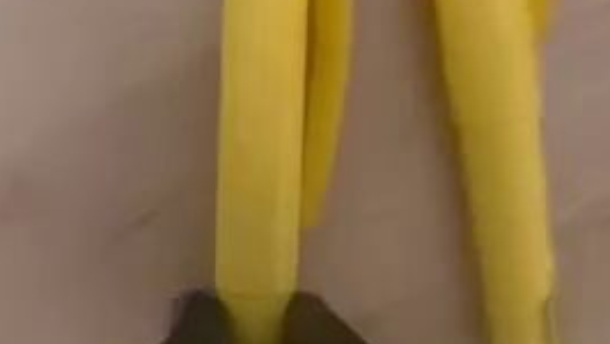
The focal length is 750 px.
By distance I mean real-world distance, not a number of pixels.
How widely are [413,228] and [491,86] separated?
2.3 cm

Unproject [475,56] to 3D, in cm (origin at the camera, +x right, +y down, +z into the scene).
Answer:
(2.2, -1.5, 10.5)

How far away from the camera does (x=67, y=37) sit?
0.102 m

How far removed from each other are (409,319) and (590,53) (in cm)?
4.5

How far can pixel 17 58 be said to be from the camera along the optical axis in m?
0.102

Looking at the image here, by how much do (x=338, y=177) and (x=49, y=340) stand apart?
0.049m

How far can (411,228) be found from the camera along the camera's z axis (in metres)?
0.112

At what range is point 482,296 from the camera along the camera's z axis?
0.376 feet

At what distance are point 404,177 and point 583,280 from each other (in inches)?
1.21

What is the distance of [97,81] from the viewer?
104mm

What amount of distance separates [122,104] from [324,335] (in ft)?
0.141

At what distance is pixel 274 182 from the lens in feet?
0.336

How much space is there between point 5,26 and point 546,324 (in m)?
0.088

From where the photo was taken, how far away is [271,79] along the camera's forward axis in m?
0.101

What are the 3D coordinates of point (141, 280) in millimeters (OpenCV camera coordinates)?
(-24, 16, 108)

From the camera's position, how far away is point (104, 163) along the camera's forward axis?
10.5 centimetres

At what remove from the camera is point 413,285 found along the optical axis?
0.113 meters

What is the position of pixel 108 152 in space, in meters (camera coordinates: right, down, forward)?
(-0.028, -0.003, 0.105)
